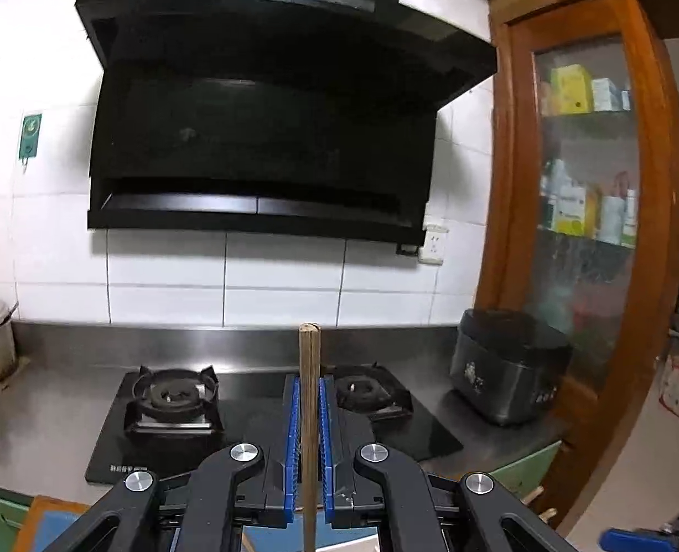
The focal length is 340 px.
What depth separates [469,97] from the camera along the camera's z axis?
1005 millimetres

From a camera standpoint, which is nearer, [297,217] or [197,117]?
[197,117]

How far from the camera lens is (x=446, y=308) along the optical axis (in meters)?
1.13

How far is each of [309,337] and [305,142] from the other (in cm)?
75.7

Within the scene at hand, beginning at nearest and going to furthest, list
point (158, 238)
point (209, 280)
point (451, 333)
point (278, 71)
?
1. point (278, 71)
2. point (158, 238)
3. point (209, 280)
4. point (451, 333)

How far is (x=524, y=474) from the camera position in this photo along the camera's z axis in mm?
661

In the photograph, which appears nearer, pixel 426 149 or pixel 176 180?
pixel 176 180

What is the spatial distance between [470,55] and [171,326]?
999 millimetres

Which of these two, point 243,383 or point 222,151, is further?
point 243,383

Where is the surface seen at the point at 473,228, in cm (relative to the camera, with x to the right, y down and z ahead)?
(46.0, -16.7, 110.4)

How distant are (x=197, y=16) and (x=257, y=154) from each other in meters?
0.36

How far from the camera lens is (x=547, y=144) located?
913mm

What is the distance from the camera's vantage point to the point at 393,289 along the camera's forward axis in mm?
1045

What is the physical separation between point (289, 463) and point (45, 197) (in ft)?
3.26

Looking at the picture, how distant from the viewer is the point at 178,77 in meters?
0.64

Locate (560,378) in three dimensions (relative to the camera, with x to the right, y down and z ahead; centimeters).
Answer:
(57.0, 24.6, 70.9)

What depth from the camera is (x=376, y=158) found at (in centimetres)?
84.6

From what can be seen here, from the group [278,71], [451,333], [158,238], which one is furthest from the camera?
[451,333]

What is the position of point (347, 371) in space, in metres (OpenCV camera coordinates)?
(0.022, 0.244, 0.850)

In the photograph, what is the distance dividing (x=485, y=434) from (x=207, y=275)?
2.644 feet

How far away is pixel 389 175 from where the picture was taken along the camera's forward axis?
2.846ft

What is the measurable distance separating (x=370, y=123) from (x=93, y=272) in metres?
0.83

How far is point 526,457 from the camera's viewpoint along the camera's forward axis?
64.0cm
